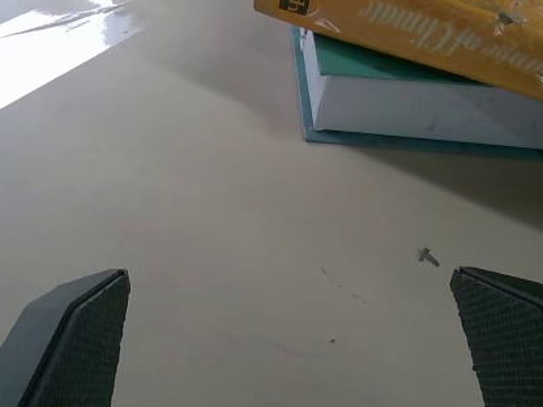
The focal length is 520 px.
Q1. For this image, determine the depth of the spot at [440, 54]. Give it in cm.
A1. Close to 19.6 cm.

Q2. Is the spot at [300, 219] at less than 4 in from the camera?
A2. No.

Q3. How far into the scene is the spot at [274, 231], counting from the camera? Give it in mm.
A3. The spot at [274, 231] sits about 178 mm away.

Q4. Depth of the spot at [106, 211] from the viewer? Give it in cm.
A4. Somewhere near 17.4 cm.

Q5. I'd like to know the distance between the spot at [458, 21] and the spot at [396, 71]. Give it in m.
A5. About 0.028 m, straight-line.

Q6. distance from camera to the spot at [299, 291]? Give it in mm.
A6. Depth: 160 mm.

